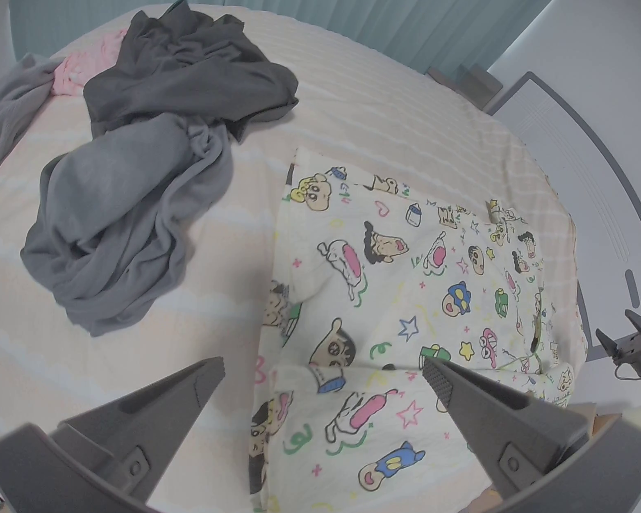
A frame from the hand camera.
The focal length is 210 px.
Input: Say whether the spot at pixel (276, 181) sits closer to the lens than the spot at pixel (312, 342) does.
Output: No.
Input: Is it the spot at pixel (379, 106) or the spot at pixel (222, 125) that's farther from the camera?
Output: The spot at pixel (379, 106).
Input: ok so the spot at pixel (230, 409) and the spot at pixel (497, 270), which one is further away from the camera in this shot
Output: The spot at pixel (497, 270).
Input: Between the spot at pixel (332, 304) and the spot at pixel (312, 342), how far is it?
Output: About 3.3 centimeters.
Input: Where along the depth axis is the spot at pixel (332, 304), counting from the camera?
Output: About 15.7 centimeters.
